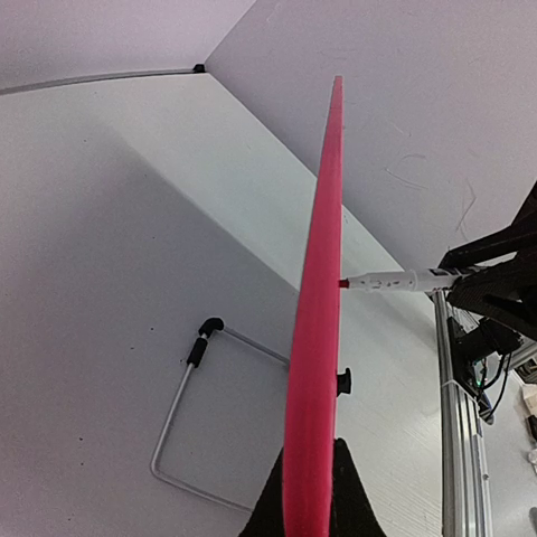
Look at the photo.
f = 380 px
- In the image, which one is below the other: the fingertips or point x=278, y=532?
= point x=278, y=532
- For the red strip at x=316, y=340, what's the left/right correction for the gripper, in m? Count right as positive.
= 0.001
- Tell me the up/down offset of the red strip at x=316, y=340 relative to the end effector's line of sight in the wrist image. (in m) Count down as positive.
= -0.053
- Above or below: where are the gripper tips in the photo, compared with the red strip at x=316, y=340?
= below
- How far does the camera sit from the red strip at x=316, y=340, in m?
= 0.057
